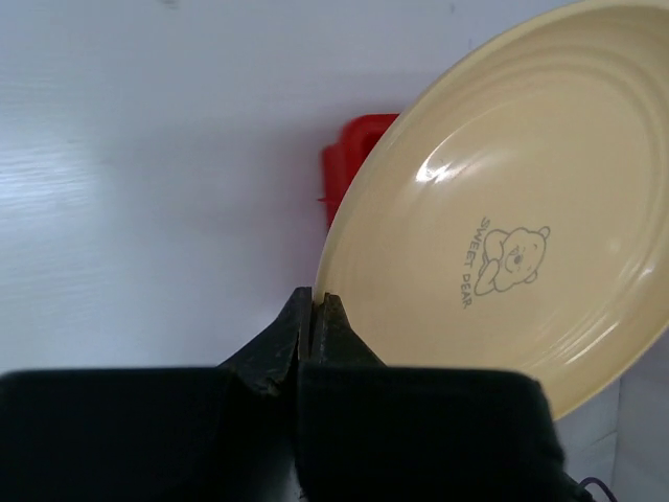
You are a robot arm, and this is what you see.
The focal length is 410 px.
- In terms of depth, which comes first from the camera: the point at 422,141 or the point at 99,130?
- The point at 422,141
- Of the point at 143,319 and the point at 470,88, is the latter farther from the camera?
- No
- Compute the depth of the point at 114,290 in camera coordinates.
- 28.9 centimetres
